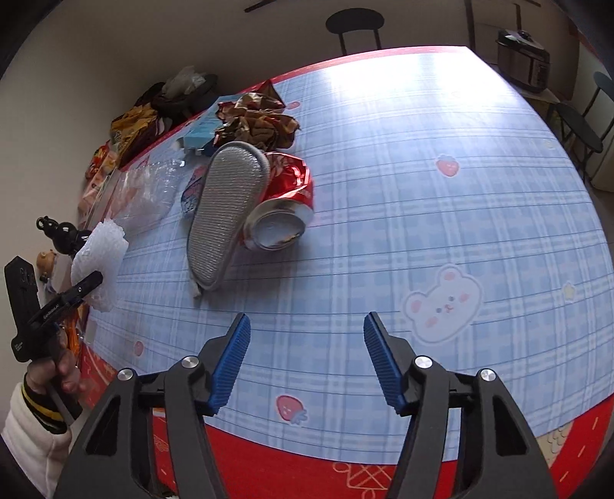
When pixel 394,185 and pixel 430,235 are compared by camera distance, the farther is pixel 394,185.
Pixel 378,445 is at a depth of 5in.
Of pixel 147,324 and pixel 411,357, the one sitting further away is pixel 147,324.
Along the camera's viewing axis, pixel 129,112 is 30in out.
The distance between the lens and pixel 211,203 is 9in.
